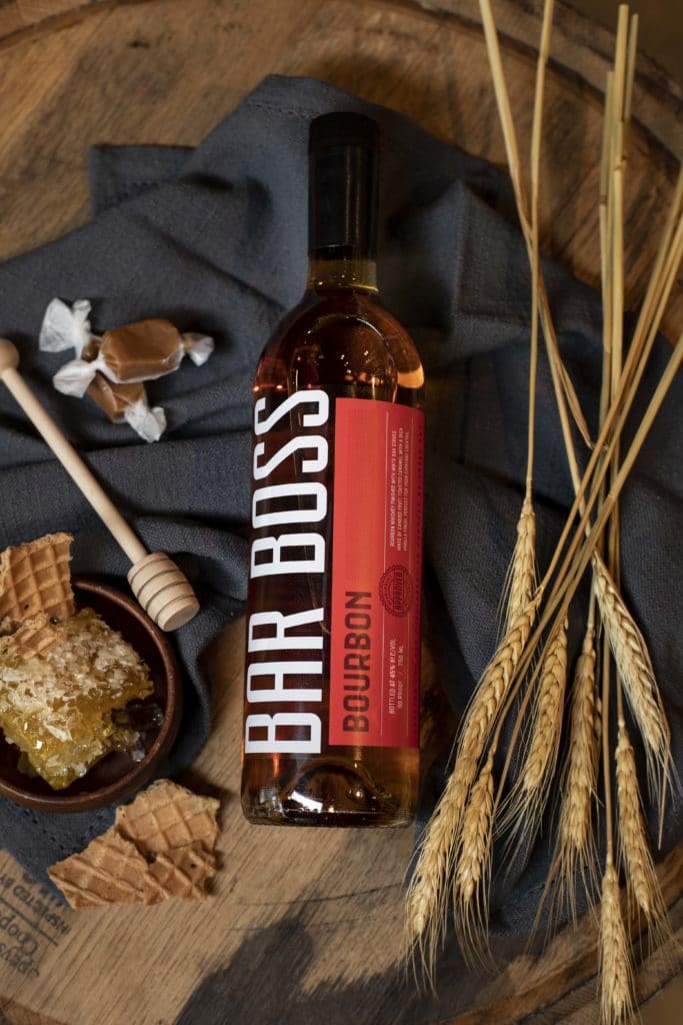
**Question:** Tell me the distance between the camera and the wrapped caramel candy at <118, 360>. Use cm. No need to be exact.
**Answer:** Approx. 64 cm

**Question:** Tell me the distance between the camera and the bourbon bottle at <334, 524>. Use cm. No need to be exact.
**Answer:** Approx. 59 cm

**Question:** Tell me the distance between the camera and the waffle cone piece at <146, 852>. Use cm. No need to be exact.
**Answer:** Approx. 64 cm

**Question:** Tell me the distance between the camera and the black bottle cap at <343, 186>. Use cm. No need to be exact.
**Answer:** Approx. 59 cm

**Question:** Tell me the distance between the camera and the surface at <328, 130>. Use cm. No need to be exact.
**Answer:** Approx. 59 cm

